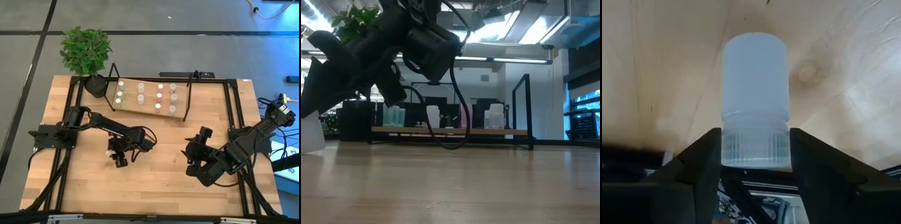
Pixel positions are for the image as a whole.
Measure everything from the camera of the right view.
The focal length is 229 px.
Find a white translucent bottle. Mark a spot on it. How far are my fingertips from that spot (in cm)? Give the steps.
Where the fingertips would meet: pixel (755, 139), depth: about 11.0 cm
White translucent bottle: pixel (753, 104), depth: about 9.9 cm
Ahead = object depth - fingertip depth = 9.9 - 11.0 = -1.1 cm
Right of the fingertips: about -0.2 cm
Down from the fingertips: about -1.7 cm
Straight-line distance = sqrt(ahead^2 + right^2 + down^2) = sqrt((-1.1)^2 + (-0.2)^2 + (-1.7)^2) = 2.0 cm
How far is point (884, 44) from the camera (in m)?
0.120
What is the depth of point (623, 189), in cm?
3.5
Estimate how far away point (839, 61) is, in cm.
13.3
